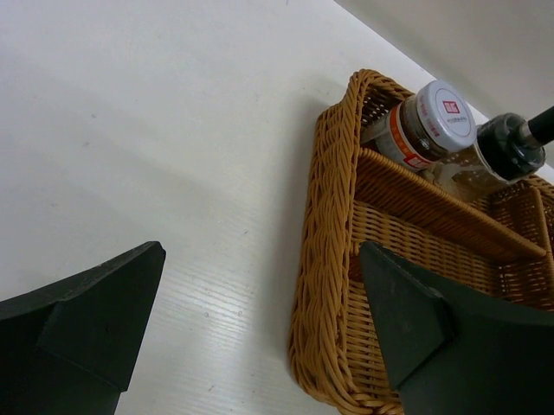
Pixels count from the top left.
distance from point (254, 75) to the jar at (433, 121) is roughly one hundred seventy-one millimetres
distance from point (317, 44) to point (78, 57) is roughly two hundred sixty-one millimetres
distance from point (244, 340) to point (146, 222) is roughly one hundred six millimetres
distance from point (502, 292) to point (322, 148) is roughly two hundred sixty-nine millimetres
